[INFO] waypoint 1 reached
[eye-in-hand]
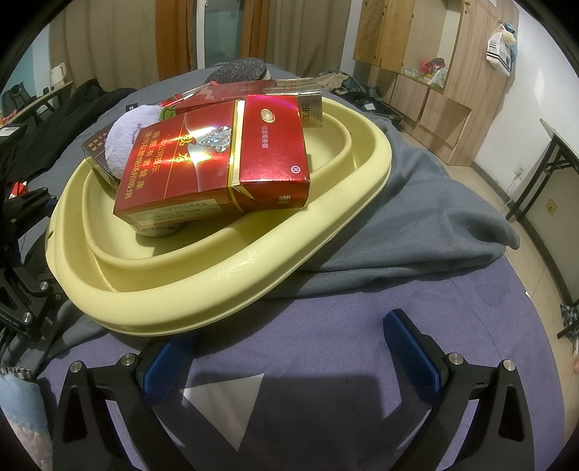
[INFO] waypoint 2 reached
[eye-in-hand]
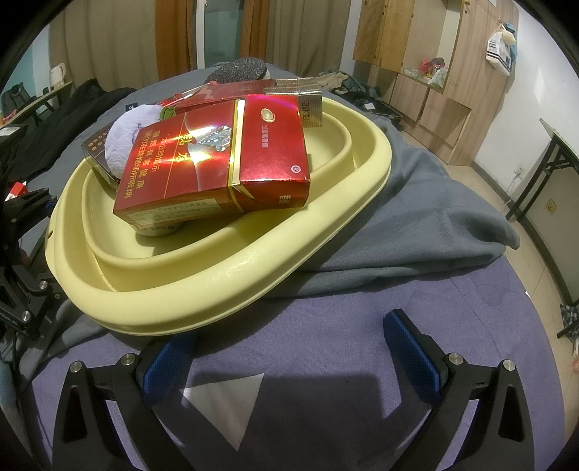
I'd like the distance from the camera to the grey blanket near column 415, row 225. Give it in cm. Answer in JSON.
{"value_cm": 14}

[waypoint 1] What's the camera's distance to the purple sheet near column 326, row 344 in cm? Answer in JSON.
{"value_cm": 10}

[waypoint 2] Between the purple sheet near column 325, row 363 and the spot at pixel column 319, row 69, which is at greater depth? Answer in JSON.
{"value": "spot at pixel column 319, row 69"}

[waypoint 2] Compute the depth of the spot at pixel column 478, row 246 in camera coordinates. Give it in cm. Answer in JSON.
{"value_cm": 13}

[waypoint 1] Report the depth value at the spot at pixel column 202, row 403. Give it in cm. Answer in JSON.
{"value_cm": 8}

